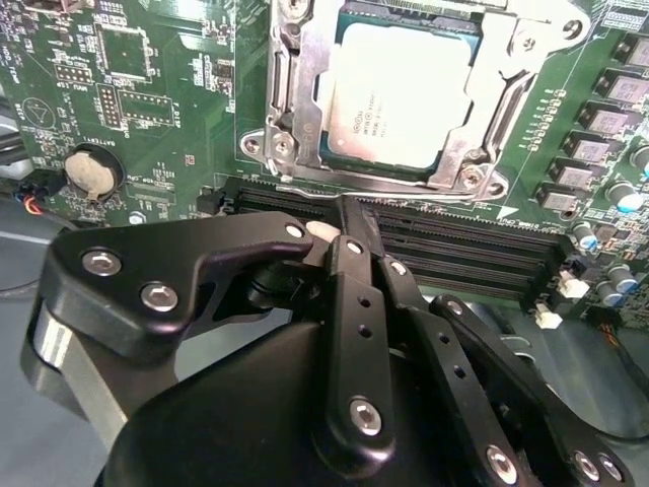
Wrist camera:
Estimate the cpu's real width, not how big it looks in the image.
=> The cpu measures 45 millimeters across.
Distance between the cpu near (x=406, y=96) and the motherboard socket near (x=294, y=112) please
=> The Euclidean distance from the cpu to the motherboard socket measures 38 millimeters.
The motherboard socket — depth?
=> The distance from the camera to the motherboard socket is 138 millimeters.
